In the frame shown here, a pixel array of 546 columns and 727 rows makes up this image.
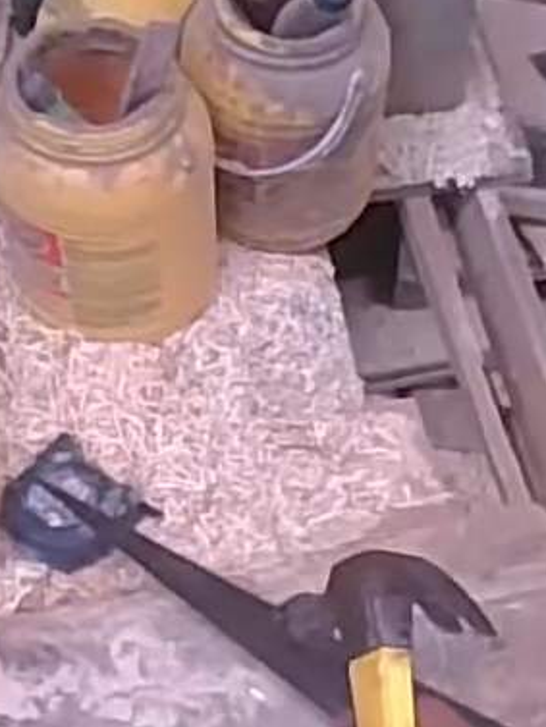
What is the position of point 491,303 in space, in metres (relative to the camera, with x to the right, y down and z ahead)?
(0.200, -0.054, 1.124)

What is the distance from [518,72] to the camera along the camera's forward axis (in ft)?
4.53

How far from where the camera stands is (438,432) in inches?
56.24

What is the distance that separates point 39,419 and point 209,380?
134 mm

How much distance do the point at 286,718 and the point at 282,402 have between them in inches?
10.86

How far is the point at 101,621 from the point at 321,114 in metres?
0.40

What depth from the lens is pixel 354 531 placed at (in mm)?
900

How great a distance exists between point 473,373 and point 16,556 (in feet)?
1.34

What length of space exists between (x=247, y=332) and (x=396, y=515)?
201 mm

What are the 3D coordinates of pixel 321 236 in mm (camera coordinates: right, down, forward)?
(41, -104, 1035)

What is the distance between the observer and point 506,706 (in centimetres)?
78.5

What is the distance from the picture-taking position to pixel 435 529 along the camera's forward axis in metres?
0.87

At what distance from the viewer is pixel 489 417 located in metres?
1.00

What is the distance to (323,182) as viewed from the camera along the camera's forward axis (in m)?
0.98

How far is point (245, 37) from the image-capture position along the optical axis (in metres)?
0.90

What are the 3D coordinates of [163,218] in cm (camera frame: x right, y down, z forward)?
(-7.8, -10.1, 88.9)

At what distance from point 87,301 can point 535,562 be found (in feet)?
1.26

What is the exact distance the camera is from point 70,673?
2.641 ft
